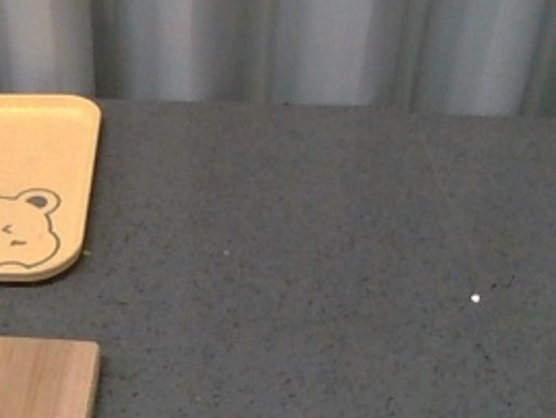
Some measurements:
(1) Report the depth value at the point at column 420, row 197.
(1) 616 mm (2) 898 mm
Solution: (1)
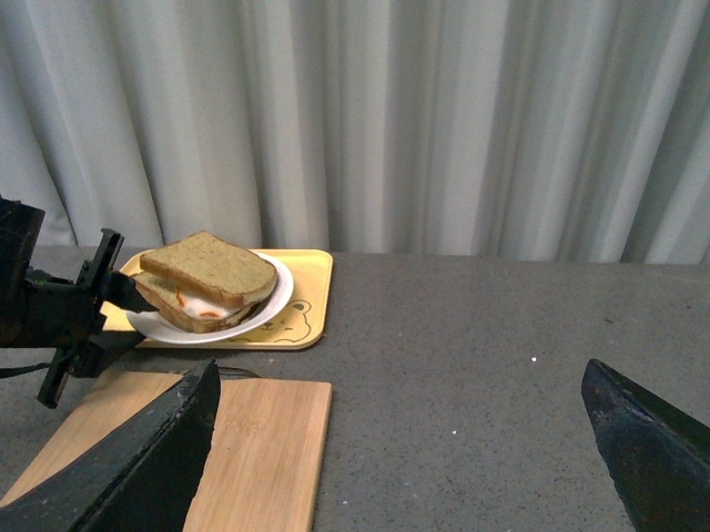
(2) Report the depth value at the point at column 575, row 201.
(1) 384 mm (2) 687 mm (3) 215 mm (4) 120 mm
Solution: (2)
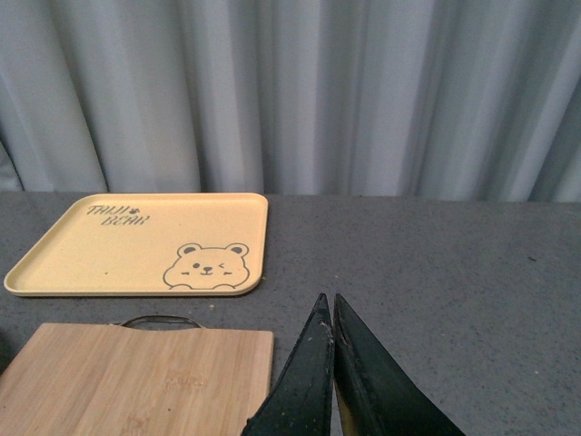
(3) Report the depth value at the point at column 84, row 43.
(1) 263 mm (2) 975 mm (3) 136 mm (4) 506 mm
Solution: (4)
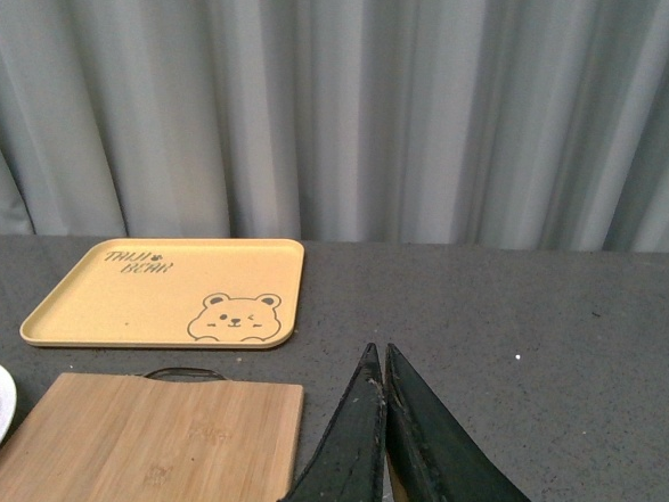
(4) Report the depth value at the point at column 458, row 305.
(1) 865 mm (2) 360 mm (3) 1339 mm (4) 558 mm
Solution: (4)
